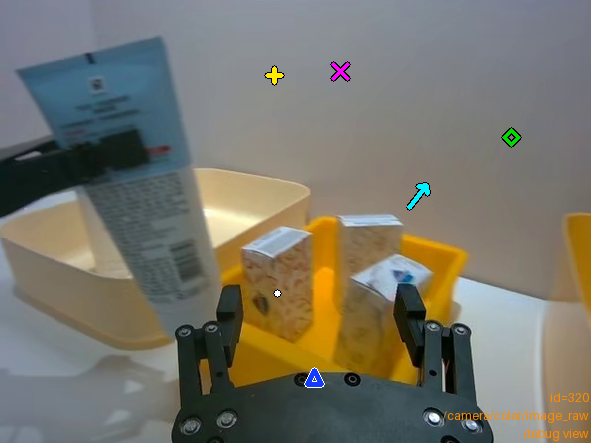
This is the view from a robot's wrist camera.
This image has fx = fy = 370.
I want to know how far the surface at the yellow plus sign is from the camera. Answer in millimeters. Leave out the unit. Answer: 548
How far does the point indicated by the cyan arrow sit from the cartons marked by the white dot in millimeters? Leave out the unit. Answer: 273
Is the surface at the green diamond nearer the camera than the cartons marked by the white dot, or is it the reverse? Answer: cartons marked by the white dot
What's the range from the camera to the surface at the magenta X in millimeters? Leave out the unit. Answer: 492
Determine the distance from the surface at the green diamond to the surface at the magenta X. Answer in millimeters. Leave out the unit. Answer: 227
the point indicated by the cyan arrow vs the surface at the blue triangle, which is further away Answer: point indicated by the cyan arrow
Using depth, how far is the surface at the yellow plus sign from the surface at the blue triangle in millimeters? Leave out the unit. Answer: 505
